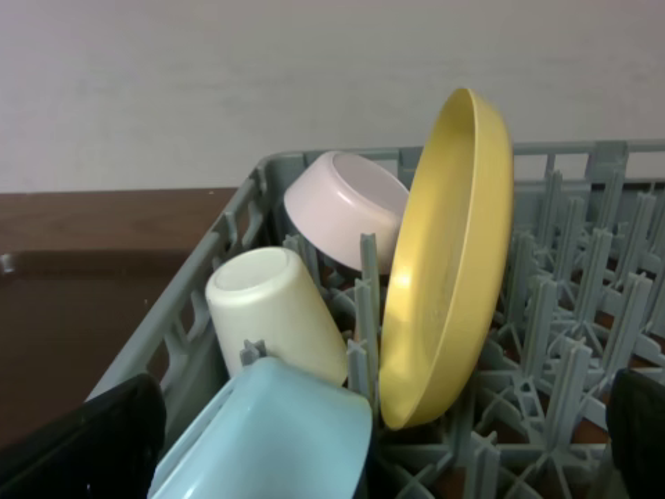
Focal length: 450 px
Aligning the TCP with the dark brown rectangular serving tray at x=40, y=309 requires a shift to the left.
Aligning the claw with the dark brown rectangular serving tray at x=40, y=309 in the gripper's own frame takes 30.8 cm to the left and 14.9 cm down.
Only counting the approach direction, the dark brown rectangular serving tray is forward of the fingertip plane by 27.1 cm.
